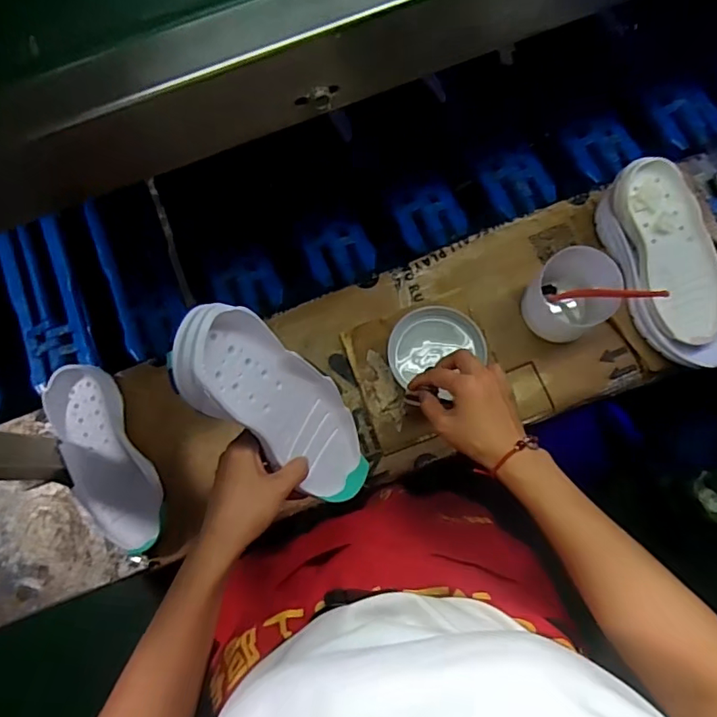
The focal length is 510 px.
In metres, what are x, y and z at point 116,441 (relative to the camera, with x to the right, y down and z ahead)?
(-0.300, 0.103, 0.639)

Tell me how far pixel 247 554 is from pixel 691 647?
0.462 meters

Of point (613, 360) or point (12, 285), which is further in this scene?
point (12, 285)

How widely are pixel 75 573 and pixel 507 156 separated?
81.7 cm

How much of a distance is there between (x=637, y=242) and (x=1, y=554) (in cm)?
87.1

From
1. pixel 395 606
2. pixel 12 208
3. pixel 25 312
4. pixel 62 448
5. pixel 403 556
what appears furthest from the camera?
pixel 25 312

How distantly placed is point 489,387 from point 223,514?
25.2 centimetres

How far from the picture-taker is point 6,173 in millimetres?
495

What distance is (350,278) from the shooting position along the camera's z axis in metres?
0.727

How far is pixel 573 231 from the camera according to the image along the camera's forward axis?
2.263 feet

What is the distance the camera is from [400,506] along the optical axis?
62.1cm

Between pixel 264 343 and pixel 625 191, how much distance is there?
0.485 m

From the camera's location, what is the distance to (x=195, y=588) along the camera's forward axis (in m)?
0.373

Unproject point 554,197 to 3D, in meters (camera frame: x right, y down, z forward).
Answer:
(0.286, -0.236, 0.752)

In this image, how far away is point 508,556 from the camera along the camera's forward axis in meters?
0.540

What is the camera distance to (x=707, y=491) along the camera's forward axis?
1060 mm

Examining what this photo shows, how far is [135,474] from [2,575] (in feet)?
0.705

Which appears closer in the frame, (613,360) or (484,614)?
(484,614)

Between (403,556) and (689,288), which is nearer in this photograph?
(403,556)

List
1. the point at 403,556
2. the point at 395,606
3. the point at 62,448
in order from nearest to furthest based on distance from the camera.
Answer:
the point at 395,606
the point at 403,556
the point at 62,448

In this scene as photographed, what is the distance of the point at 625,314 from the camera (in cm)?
64.8

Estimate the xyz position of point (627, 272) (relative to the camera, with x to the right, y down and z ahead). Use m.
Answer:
(0.342, -0.109, 0.655)

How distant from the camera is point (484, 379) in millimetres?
470
